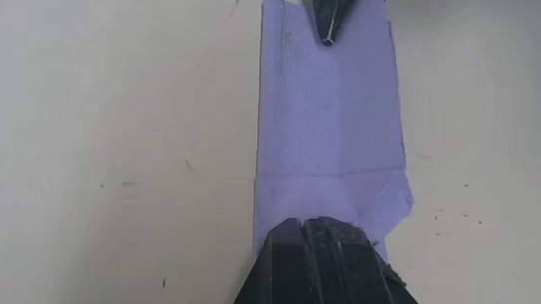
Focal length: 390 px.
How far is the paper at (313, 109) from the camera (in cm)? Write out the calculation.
Real size ~ 4.1 cm
Opposite edges: (261, 107), (399, 113)
Size in the image = sqrt((399 - 261)**2 + (113 - 107)**2) = 138 px
Depth = focal length * real size / size in the image = 390 * 4.1 / 138 = 11.6 cm
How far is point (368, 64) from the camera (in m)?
0.120
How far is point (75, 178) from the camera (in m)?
0.108
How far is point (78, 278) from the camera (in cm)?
9.8
